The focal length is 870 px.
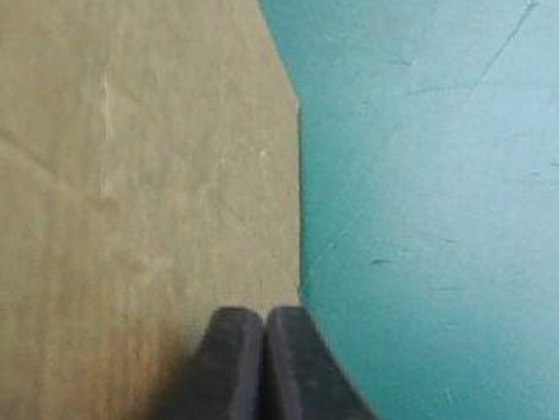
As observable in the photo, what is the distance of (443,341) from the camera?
230 millimetres

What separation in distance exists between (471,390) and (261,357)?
5.31 inches

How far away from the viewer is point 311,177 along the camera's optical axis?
0.242 metres

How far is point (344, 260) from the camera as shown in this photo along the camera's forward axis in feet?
0.780

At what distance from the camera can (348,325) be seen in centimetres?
23.5

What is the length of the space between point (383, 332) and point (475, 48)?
0.081m

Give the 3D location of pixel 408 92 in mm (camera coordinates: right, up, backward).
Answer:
(36, 33, -241)

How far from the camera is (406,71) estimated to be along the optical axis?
0.793 ft

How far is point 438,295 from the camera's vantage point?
0.232 meters

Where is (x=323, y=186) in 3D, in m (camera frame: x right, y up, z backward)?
(0.012, 0.007, -0.242)

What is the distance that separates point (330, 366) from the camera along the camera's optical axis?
4.03 inches

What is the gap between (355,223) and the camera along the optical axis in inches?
9.39

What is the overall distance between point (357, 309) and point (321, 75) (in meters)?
0.066

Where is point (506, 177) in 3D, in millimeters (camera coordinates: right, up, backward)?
(60, 9, -233)

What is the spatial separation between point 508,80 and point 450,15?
2.5 centimetres

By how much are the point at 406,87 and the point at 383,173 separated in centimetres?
2.5

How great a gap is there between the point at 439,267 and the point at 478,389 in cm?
3.2

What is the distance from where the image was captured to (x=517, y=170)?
23.3 centimetres
